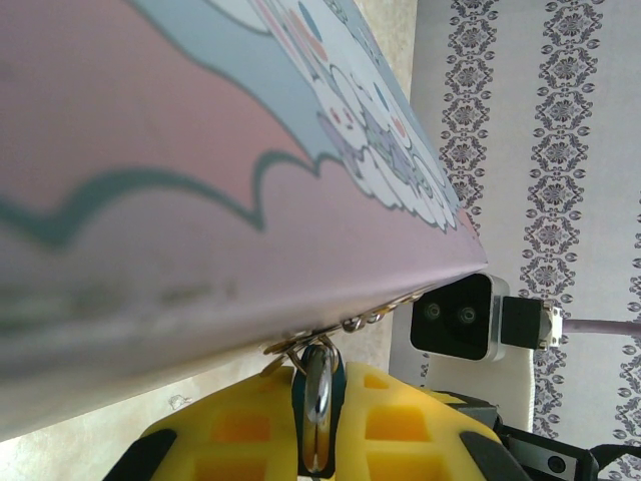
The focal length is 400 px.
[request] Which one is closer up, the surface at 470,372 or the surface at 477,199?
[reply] surface at 470,372
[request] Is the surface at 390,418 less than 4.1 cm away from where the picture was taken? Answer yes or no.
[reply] no
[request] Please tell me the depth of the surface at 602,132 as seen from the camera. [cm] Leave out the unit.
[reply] 54.1
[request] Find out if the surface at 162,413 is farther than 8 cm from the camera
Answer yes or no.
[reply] yes
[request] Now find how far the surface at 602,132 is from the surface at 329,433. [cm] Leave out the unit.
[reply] 64.5
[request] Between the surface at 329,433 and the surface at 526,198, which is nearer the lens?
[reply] surface at 329,433
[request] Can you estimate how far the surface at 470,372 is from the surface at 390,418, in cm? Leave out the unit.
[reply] 14.1
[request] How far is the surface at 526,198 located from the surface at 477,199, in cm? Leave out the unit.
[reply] 6.8
